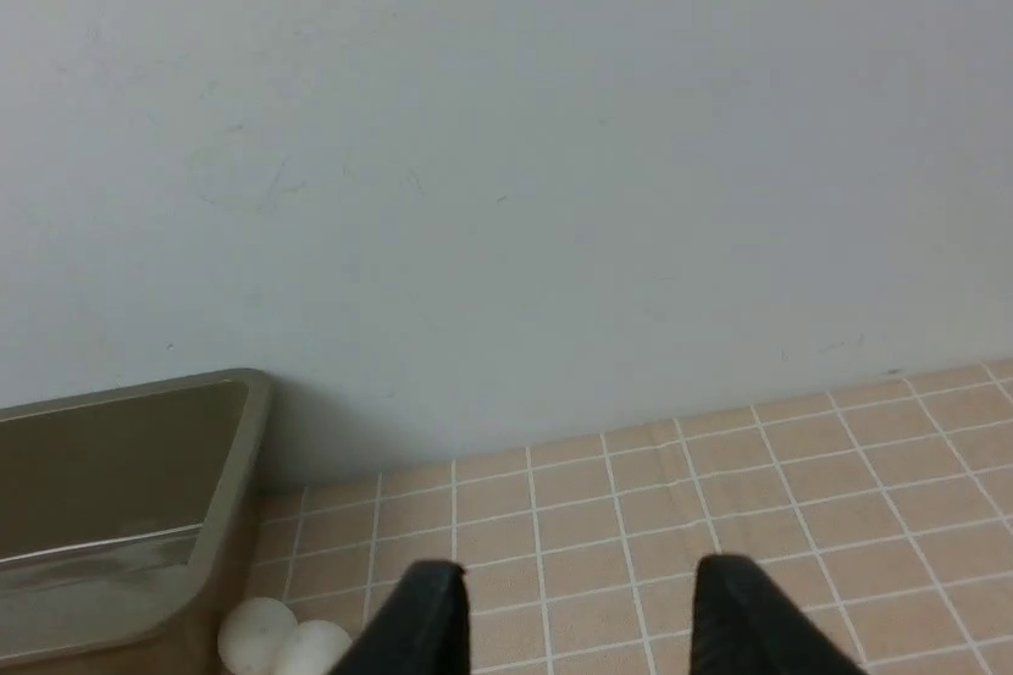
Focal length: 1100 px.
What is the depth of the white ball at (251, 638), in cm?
50.4
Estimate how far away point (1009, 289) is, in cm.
65.8
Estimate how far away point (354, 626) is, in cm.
57.7
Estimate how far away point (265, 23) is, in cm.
56.3
